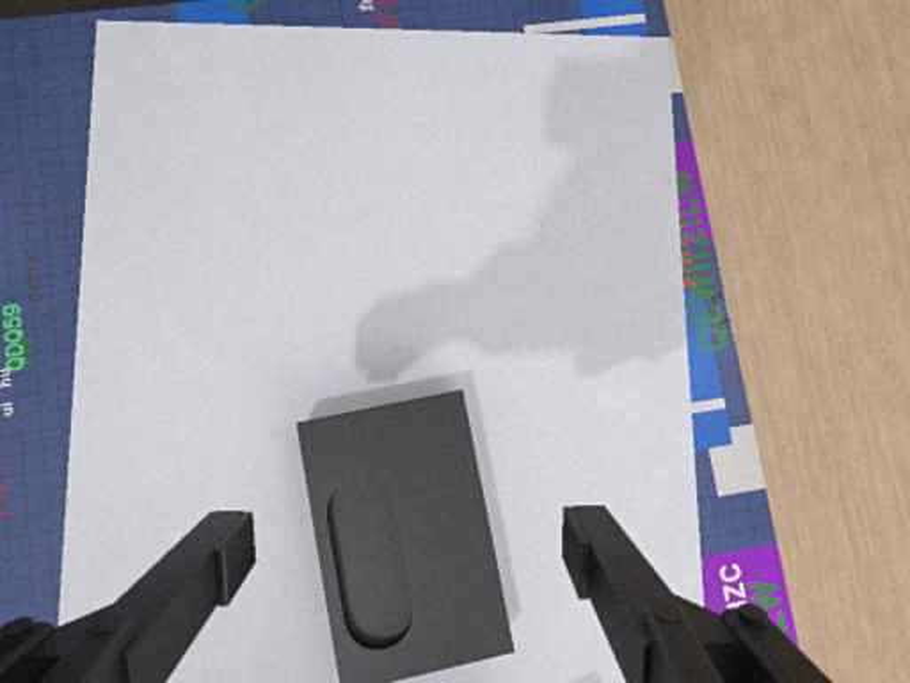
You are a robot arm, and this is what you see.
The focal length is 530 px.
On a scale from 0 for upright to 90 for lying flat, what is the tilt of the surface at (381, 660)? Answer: 90 deg
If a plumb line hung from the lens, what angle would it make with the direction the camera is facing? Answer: 7 deg
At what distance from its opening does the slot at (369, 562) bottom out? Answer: 7 millimetres
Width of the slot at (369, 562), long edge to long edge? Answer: 29 millimetres
